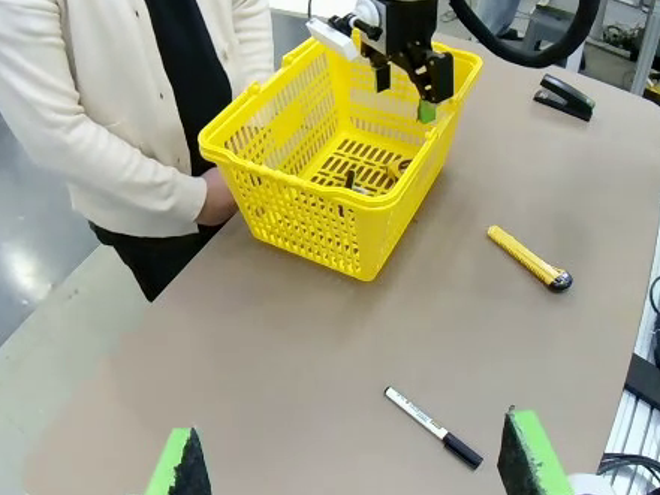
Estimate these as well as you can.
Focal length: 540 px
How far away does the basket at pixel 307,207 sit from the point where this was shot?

I'd estimate 61.9 centimetres.

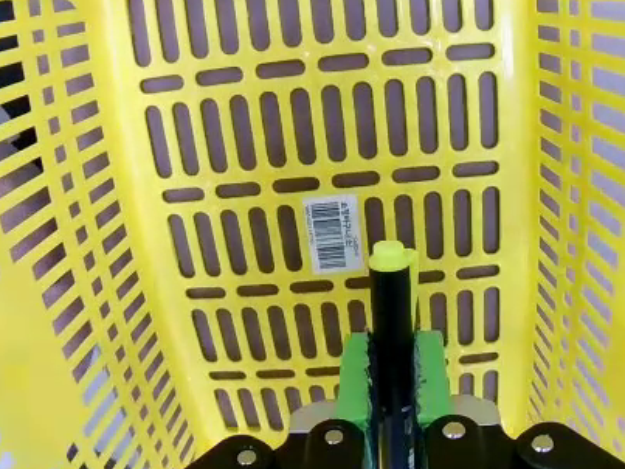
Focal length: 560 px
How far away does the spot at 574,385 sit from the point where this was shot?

I'd estimate 21.8 centimetres.

